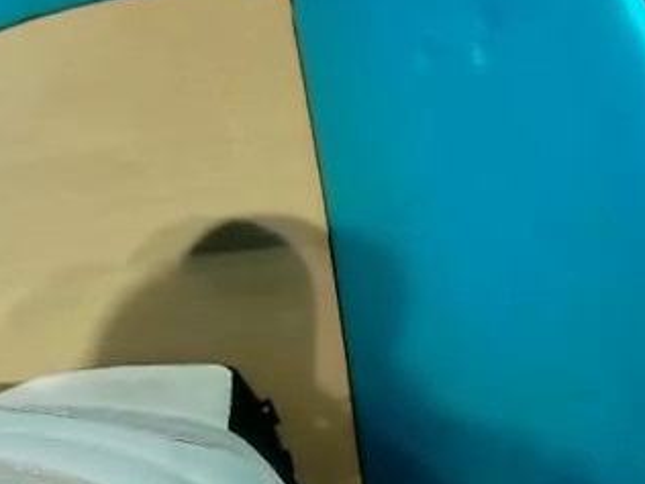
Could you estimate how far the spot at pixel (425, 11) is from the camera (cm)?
8.8
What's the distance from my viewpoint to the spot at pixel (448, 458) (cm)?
9.3
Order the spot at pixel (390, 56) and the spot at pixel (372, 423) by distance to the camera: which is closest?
spot at pixel (390, 56)
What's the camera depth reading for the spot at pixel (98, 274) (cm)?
14.0
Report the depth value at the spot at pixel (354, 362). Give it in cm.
15.0
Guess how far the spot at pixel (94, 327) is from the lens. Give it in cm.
13.5
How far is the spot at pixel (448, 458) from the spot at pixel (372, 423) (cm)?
4.8
